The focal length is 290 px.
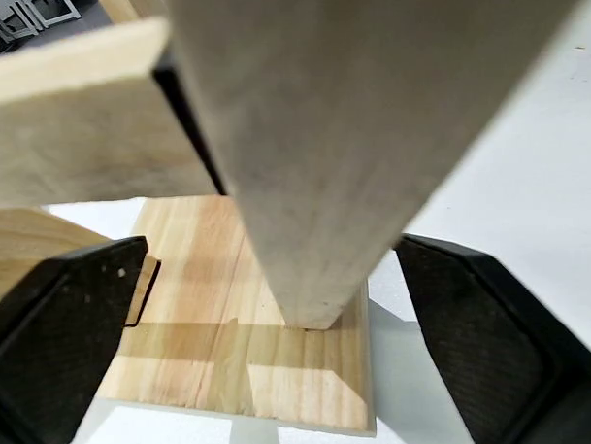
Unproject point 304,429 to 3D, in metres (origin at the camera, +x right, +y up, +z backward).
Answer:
(0.004, -0.094, -0.130)

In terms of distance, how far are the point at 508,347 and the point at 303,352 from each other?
10.1 cm

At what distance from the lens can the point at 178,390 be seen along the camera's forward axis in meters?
0.146

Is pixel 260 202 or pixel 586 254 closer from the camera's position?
pixel 260 202

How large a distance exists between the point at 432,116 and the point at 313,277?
4.6 cm

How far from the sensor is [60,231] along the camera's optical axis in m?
0.140

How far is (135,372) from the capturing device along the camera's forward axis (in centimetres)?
15.6

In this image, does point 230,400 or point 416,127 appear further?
point 230,400

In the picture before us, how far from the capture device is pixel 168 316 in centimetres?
17.3

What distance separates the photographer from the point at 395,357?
0.141m

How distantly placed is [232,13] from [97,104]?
0.029 m

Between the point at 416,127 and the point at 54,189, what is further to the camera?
the point at 54,189

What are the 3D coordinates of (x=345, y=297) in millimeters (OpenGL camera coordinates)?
(15, -23, -87)

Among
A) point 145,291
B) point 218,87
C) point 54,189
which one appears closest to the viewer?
point 218,87

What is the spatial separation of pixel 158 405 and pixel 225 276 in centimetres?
7.5

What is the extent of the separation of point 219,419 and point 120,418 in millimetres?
61

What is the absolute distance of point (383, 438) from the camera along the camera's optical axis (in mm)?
122

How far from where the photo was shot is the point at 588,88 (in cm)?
21.7

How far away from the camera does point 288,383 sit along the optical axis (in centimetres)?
13.6

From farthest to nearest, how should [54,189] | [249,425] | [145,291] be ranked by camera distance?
[145,291]
[249,425]
[54,189]

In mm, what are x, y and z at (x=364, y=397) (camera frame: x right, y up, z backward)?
(30, -77, -126)

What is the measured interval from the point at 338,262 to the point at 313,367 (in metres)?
0.097

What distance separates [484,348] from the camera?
63 millimetres
